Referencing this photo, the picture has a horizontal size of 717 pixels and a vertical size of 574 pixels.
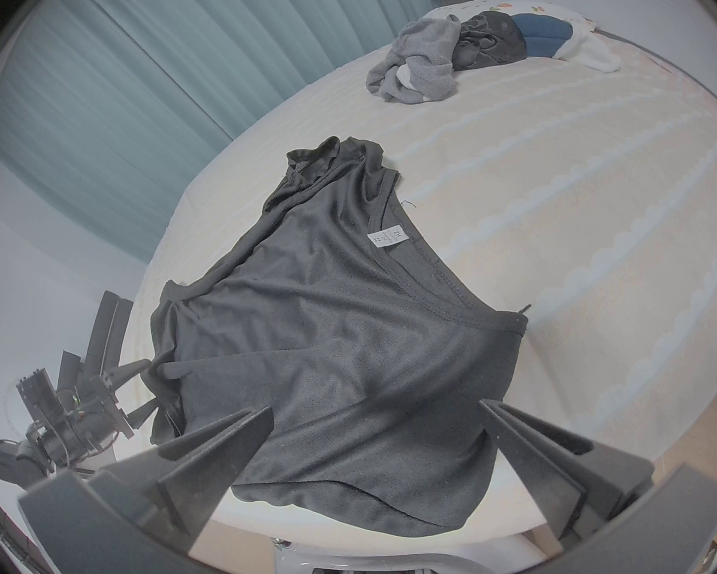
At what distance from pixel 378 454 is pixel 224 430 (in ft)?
0.345

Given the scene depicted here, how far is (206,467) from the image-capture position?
0.144 feet

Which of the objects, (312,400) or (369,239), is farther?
(369,239)

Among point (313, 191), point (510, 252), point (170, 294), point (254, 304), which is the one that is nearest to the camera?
point (510, 252)

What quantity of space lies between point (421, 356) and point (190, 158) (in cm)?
189.5

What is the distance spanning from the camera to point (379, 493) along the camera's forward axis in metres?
0.108

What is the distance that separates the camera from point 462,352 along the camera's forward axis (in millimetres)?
130

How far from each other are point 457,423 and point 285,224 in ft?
0.913

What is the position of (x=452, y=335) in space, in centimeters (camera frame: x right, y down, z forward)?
(6.2, 3.2, 13.7)

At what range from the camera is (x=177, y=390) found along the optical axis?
0.256m

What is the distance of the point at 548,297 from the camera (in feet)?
0.392

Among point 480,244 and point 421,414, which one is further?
point 480,244

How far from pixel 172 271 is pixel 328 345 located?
569 mm

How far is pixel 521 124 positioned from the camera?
0.186 metres

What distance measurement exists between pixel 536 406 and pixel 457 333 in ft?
0.226

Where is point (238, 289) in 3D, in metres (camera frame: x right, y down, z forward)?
(-0.156, 0.003, 0.271)

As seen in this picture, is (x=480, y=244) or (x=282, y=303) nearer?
(x=480, y=244)

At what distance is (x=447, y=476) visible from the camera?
0.327ft

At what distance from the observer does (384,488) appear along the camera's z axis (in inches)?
4.29

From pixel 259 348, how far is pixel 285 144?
482 mm

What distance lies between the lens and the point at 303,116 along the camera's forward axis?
0.536m

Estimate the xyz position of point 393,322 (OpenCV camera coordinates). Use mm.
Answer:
(26, 26, 161)

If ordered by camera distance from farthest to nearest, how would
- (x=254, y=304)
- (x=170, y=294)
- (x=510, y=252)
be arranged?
(x=170, y=294) → (x=254, y=304) → (x=510, y=252)
